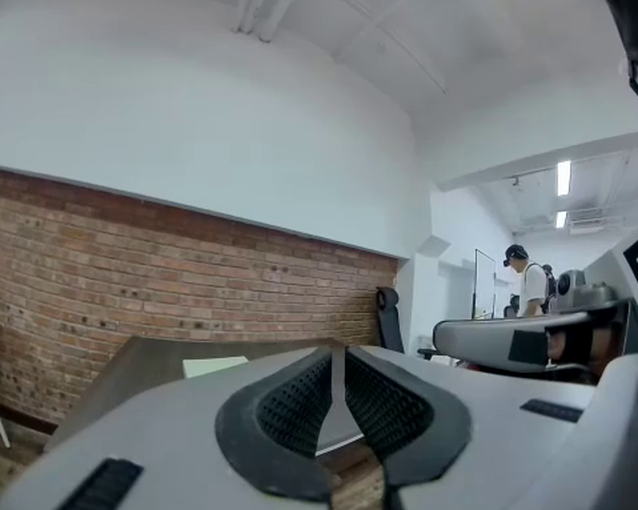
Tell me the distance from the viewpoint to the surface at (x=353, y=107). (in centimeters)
Depth: 147.2 cm.
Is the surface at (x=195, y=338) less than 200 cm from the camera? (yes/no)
Yes.
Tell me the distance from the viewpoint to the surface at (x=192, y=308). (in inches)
Somewhere near 38.1 in.
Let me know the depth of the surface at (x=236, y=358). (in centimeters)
73.2 cm or so.
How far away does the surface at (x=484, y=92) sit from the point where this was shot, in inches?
About 47.7 in.
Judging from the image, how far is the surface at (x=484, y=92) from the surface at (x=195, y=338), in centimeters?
I'd say 301.3 cm.
